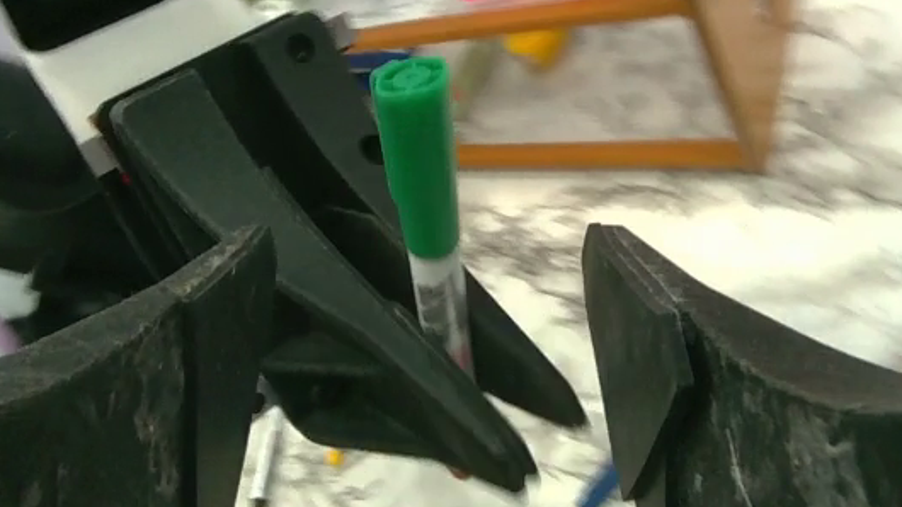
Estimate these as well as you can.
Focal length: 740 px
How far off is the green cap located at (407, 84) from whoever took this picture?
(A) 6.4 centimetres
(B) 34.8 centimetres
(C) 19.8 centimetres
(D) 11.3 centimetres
D
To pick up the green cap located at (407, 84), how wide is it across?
1.2 centimetres.
